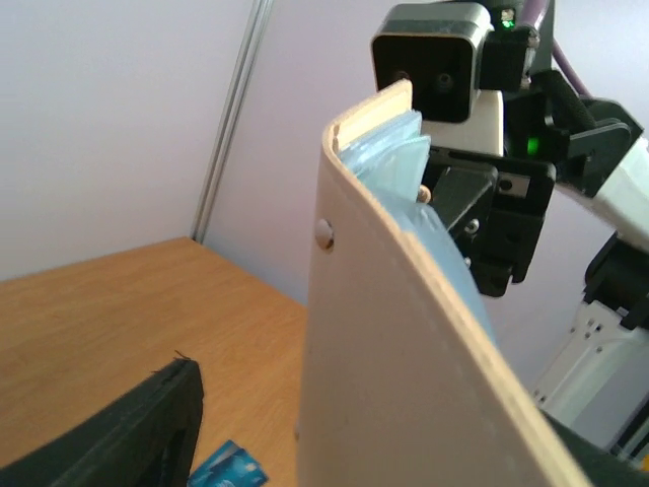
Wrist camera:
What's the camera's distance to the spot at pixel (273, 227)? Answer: The depth is 941 mm.
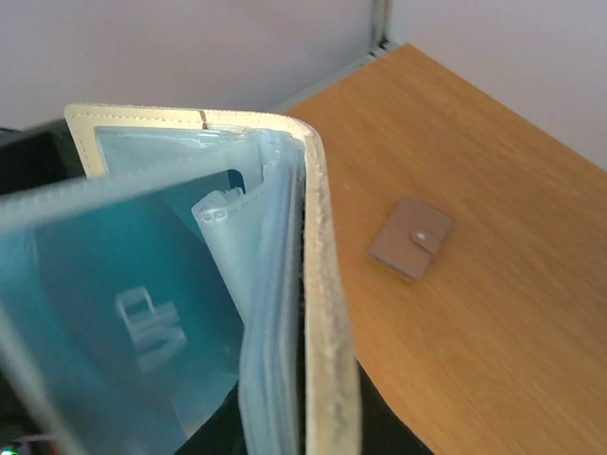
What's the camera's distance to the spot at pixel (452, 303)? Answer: The depth is 465 mm.
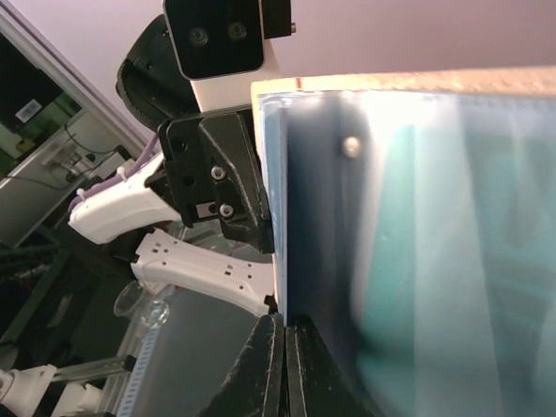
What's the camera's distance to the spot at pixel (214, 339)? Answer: The depth is 717 mm.
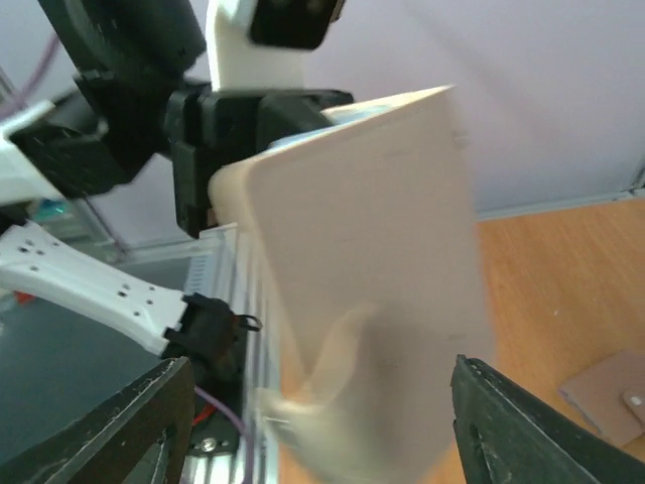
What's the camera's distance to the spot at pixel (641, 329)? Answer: The depth is 509 mm.
